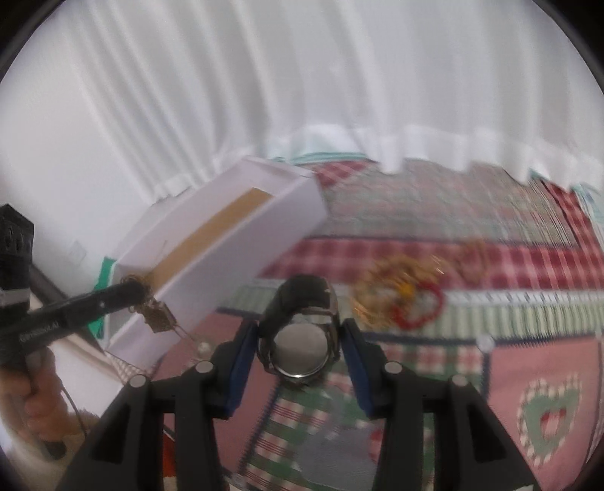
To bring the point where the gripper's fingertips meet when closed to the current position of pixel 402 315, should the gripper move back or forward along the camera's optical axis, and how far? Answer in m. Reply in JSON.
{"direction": "forward", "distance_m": 0.127}

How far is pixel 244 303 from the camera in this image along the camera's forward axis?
36.8cm

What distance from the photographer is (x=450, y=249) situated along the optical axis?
295mm

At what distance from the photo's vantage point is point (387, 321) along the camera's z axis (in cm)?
26.6

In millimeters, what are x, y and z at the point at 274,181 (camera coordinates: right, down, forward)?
(-52, -176, 490)

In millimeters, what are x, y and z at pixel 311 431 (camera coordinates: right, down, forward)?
(15, 192, 207)

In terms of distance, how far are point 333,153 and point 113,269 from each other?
678mm

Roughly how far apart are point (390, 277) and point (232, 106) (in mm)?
607

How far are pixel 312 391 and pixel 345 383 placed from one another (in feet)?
0.135

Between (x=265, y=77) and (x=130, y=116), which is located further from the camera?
(x=130, y=116)

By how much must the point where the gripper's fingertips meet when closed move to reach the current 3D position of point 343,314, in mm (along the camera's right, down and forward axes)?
(59, 35, 168)

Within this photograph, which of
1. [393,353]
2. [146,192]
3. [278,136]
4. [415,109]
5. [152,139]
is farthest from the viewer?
[146,192]

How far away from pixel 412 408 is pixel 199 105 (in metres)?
0.837

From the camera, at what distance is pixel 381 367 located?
0.229ft

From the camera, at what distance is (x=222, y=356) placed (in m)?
0.082

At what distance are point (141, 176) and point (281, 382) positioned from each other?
1138 mm

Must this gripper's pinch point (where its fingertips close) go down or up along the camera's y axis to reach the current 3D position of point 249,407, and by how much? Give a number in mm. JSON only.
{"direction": "down", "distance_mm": 151}

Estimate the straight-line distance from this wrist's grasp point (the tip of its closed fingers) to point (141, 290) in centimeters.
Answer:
13.6

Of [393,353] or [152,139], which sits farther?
[152,139]

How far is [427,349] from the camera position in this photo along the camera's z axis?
0.223 m

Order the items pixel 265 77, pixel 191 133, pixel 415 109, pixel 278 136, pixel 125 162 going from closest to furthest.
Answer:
1. pixel 415 109
2. pixel 265 77
3. pixel 278 136
4. pixel 191 133
5. pixel 125 162

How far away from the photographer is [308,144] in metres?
0.627

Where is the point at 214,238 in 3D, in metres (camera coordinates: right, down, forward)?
(-0.202, -0.053, 0.532)

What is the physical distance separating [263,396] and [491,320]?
11.94 inches

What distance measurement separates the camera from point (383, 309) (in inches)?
10.66

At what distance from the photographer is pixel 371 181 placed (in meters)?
0.468
